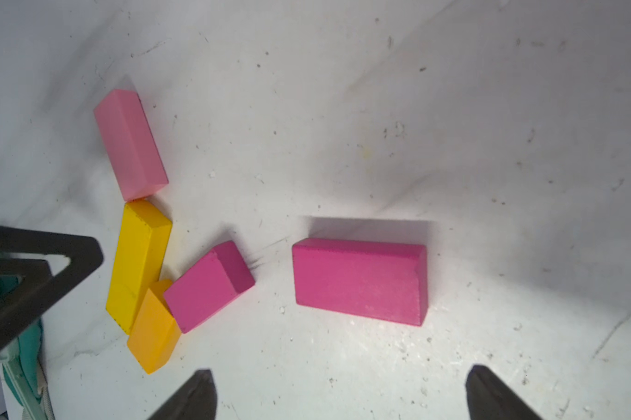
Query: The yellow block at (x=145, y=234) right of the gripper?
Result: No.
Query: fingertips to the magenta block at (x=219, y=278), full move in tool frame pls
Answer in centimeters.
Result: 7 centimeters left, 2 centimeters down and 8 centimeters forward.
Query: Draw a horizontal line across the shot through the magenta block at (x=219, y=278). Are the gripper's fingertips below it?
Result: Yes.
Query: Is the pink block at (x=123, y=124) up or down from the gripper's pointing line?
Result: Up.
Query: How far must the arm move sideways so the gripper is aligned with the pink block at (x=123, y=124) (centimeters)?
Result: 14 centimeters left.
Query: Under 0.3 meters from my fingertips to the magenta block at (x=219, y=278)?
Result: Yes.
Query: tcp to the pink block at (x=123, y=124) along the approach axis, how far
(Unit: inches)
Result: ~5 inches.
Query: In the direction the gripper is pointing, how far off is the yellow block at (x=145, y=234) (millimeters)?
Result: ~107 millimeters.
